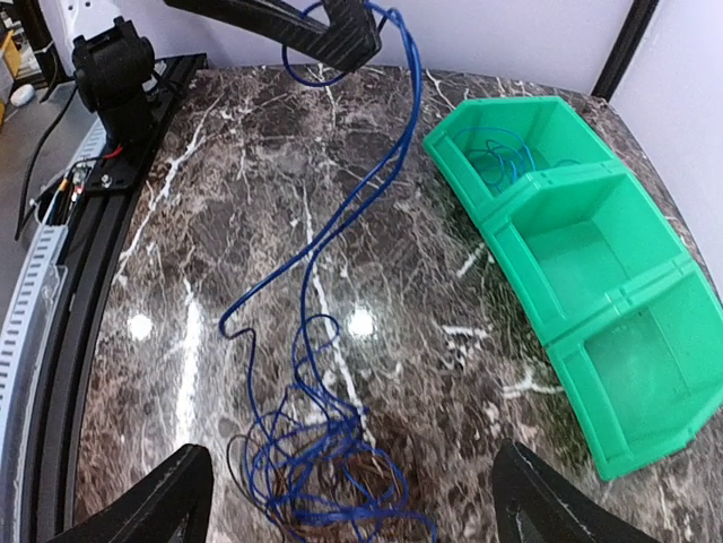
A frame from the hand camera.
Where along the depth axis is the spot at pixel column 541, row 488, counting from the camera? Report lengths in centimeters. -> 6.7 centimeters from the camera.
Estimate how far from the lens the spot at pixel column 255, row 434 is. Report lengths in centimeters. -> Roughly 25.9 centimeters from the viewpoint.
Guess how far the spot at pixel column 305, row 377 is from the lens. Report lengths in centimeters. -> About 28.4 centimeters from the camera.
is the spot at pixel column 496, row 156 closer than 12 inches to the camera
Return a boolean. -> false
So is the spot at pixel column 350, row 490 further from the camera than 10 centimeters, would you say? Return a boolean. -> true
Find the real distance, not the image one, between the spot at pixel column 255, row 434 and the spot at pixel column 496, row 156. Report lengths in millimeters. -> They're about 388 millimeters apart.
